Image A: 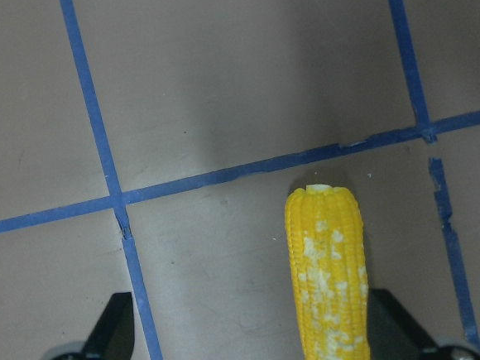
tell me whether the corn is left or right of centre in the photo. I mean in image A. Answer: right
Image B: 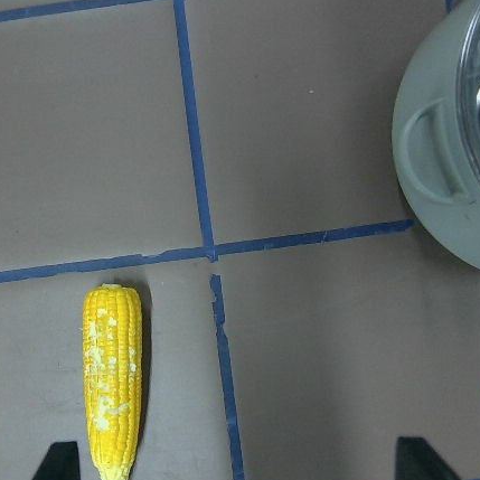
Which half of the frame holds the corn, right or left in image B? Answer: left
